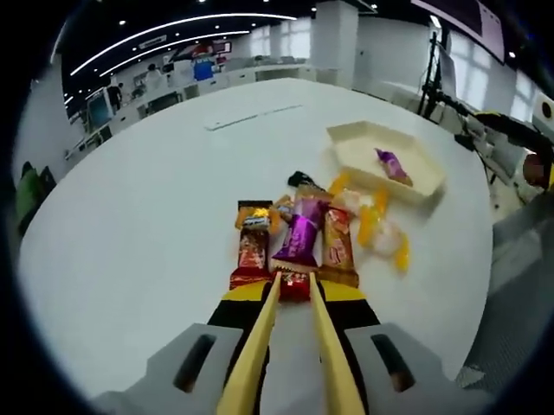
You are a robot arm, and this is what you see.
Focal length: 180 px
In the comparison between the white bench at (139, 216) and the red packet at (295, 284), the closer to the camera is the red packet.
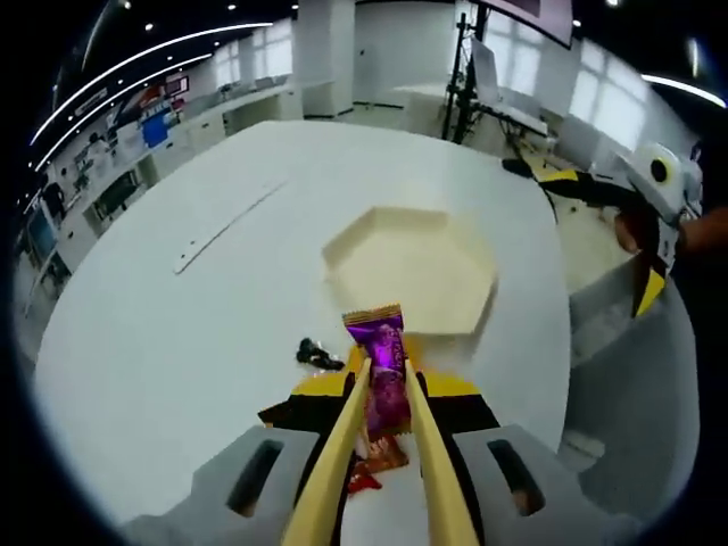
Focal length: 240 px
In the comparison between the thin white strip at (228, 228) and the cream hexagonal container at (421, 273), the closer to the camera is the cream hexagonal container.
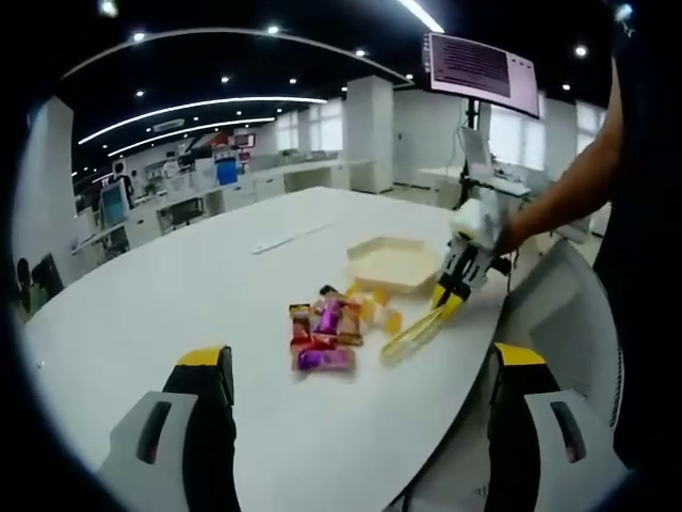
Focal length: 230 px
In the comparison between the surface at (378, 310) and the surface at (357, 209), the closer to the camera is the surface at (378, 310).
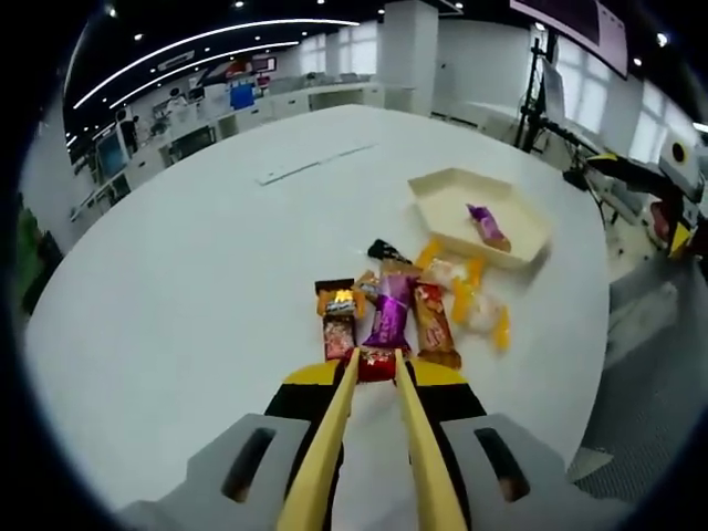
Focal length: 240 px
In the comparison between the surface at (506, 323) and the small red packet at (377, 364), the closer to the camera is the small red packet at (377, 364).
